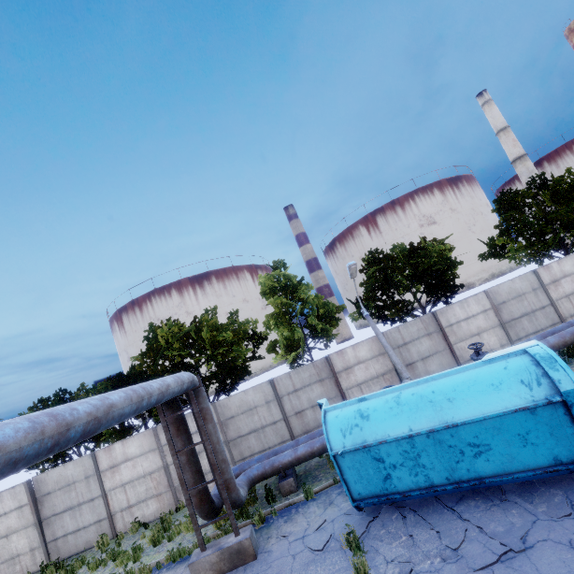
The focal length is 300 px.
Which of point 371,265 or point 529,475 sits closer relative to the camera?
point 529,475

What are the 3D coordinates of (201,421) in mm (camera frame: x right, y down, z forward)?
(-2531, 3991, 8788)

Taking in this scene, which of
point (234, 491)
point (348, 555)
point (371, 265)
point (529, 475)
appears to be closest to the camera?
point (529, 475)

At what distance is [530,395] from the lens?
6143 mm

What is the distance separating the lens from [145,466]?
1350 centimetres

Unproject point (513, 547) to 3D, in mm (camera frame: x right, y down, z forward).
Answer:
(4138, 4774, 5366)

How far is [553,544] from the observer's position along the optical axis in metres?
5.19

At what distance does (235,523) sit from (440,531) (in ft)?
17.4

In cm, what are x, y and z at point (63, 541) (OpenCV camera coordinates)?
(-975, 1113, 1290)

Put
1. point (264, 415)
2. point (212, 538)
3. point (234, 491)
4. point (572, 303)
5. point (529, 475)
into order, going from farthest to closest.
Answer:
1. point (572, 303)
2. point (264, 415)
3. point (212, 538)
4. point (234, 491)
5. point (529, 475)

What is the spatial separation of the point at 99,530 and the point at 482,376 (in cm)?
1658

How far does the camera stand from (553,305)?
14941 millimetres

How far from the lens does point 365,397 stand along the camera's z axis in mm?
8353

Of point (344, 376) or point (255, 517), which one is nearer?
point (255, 517)

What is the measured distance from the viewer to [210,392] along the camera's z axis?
73.5m

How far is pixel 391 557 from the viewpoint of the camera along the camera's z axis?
6.28m

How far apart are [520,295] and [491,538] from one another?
42.7 feet

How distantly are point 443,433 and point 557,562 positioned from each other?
242cm

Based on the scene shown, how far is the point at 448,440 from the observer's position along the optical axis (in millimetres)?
6679

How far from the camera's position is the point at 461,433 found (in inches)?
259

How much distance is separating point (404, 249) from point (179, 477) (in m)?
19.4

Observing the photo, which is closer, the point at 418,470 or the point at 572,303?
the point at 418,470

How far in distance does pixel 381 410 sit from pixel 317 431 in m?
5.31
